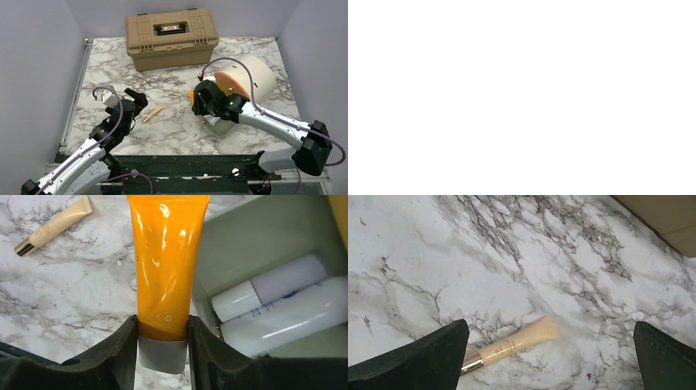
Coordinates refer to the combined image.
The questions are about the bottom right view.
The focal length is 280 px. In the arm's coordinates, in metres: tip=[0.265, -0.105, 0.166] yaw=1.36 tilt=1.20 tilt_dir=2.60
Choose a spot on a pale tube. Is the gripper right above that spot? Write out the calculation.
Pale tube: at (514, 344)
Where the gripper would land: (451, 337)
Error right in the image ~ 0.057 m
Error up in the image ~ -0.006 m
Image right, in the arm's axes = (cos(yaw), sin(yaw)) = (cos(1.36), sin(1.36)) = (0.209, 0.978)
Image up, in the arm's axes = (-sin(yaw), cos(yaw)) = (-0.978, 0.209)
Move = error right * image right + error up * image up = 0.057 * (0.209, 0.978) + (-0.006) * (-0.978, 0.209) = (0.018, 0.054) m
Target = tip + move = (0.265, -0.105) + (0.018, 0.054) = (0.283, -0.051) m
Distance to move = sqrt(0.018**2 + 0.054**2) = 0.057 m
Lined up (within 0.02 m)? 0.057 >= 0.02, so no
